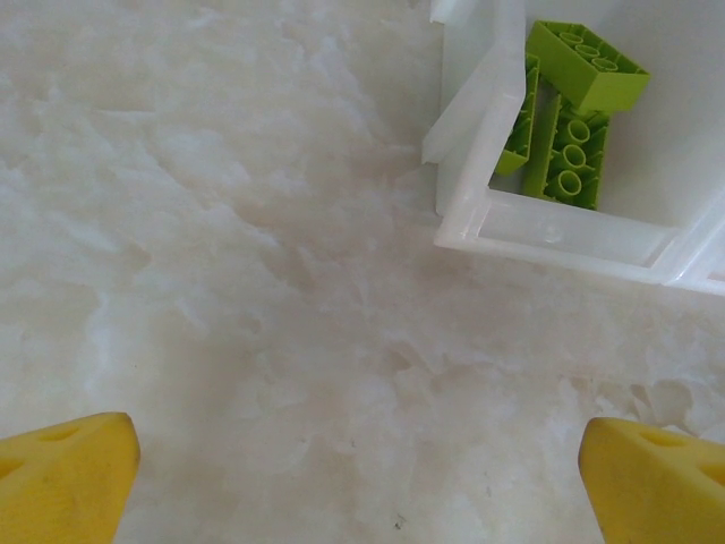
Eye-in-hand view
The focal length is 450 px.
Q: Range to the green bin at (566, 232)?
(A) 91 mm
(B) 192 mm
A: B
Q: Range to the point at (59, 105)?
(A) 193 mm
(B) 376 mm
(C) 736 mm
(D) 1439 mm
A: A
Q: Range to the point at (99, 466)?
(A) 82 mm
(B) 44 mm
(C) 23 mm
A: A
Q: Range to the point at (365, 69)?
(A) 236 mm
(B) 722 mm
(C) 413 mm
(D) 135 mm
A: A
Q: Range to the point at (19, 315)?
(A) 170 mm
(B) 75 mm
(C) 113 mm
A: A
